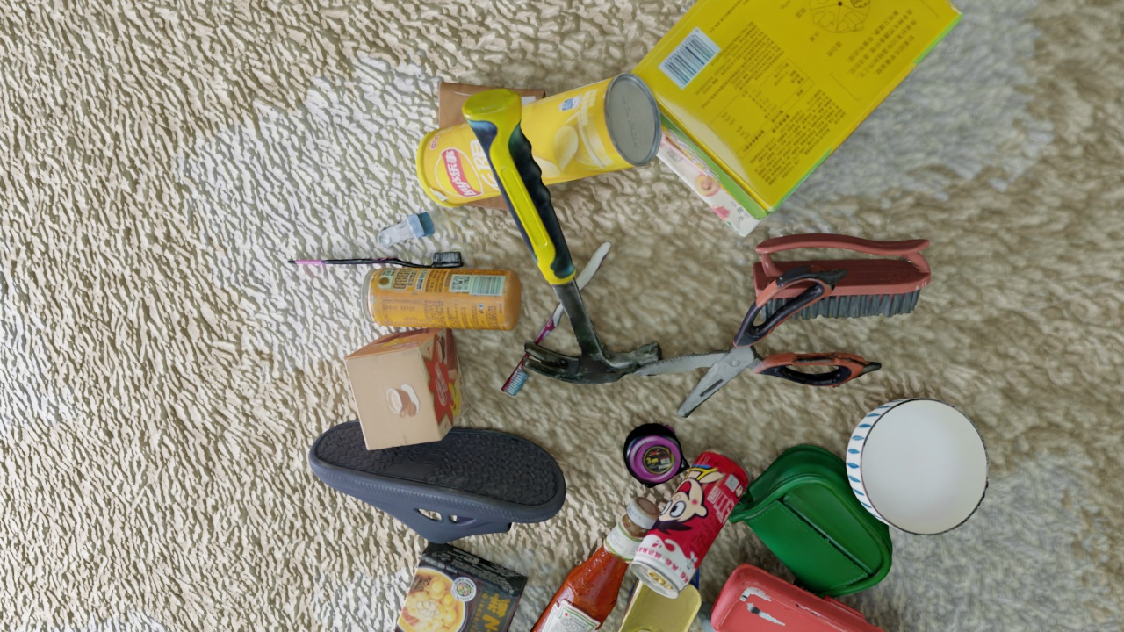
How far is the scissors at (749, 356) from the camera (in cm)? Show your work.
Opposite edges: (635, 371), (824, 297)
Actual span across the line of sight ≈ 17.9 cm
Apparent span = √((824 − 635)² + (371 − 297)²) = 203 px
Focal length ≈ 810 px
Depth = focal length × actual span ÷ apparent span = 810 × 17.9 ÷ 203 = 71.4 cm
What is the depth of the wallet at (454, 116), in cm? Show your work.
Opposite edges: (490, 86), (490, 208)
Actual span across the line of sight ≈ 11.5 cm
Apparent span = 208 − 86 = 122 px
Depth = focal length × actual span ÷ apparent span = 810 × 11.5 ÷ 122 = 76.4 cm
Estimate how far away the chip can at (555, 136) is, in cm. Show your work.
Opposite edges: (416, 160), (660, 115)
Actual span across the line of sight ≈ 20.3 cm
Apparent span = √((660 − 416)² + (160 − 115)²) = 248 px
Depth = focal length × actual span ÷ apparent span = 810 × 20.3 ÷ 248 = 66.3 cm
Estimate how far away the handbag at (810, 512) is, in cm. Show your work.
Opposite edges: (764, 470), (883, 579)
Actual span across the line of sight ≈ 15.1 cm
Apparent span = √((883 − 764)² + (579 − 470)²) = 161 px
Depth = focal length × actual span ÷ apparent span = 810 × 15.1 ÷ 161 = 76.0 cm
